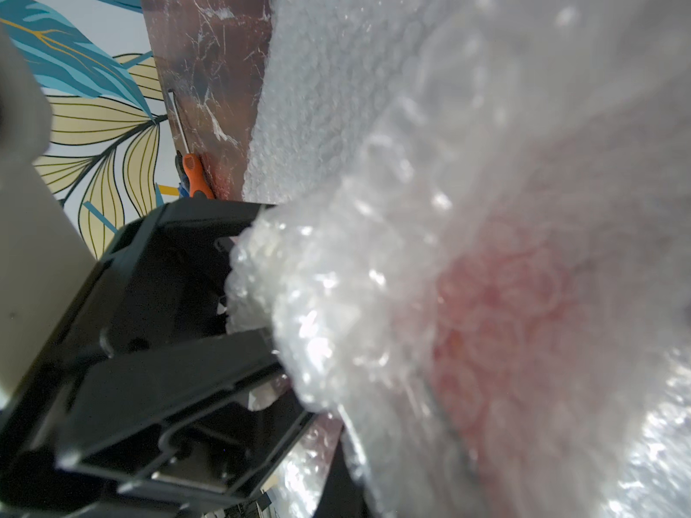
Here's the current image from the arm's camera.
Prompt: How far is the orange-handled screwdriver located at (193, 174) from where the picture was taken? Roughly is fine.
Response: 16 inches

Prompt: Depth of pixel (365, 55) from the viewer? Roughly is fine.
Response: 5 inches

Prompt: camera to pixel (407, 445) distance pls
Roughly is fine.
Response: 3 inches

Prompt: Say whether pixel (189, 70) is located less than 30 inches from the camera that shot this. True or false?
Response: true

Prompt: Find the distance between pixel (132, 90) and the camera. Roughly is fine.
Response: 20 inches

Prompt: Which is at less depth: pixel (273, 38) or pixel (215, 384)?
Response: pixel (215, 384)

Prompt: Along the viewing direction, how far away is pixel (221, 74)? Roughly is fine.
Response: 12 inches

